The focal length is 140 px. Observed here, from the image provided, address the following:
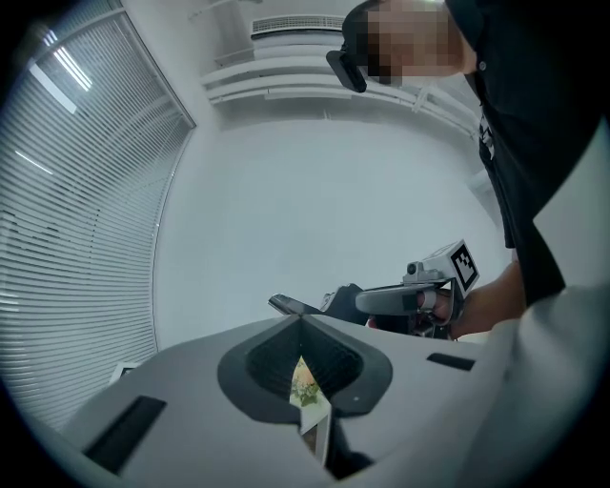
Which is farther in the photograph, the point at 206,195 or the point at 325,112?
the point at 325,112

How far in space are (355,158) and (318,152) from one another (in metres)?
0.31

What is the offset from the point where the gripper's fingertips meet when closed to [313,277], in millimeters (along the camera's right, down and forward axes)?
(42, 164, 769)

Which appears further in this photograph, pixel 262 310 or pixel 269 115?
pixel 269 115

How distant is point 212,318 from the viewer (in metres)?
0.82

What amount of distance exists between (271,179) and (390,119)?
61.03 inches

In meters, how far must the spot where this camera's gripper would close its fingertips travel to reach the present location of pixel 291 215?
0.88

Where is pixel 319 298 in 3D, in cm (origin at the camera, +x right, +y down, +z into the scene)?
(9.1, 34.7, 85.5)

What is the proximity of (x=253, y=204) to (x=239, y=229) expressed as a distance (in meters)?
0.20

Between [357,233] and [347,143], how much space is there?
83.2cm

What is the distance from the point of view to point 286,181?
1007 mm

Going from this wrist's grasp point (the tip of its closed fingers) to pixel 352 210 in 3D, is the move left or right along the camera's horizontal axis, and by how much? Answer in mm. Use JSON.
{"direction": "right", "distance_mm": 321}

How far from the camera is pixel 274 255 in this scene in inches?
35.59

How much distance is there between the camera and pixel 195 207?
0.95 m

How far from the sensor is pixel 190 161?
0.86 m

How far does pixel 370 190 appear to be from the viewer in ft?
3.29

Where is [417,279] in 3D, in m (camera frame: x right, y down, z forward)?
(0.175, 0.057, 0.187)

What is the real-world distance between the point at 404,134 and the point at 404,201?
90.0cm

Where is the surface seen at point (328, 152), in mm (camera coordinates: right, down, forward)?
(191, -742, 1065)

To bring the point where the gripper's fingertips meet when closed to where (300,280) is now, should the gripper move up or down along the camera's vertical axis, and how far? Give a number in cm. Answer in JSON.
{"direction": "down", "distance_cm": 18.2}

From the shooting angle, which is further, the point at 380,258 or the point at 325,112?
the point at 325,112

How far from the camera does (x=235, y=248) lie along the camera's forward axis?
2.990 feet

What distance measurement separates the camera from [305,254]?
906 mm

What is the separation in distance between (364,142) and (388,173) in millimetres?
378

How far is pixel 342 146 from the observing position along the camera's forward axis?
3.555ft
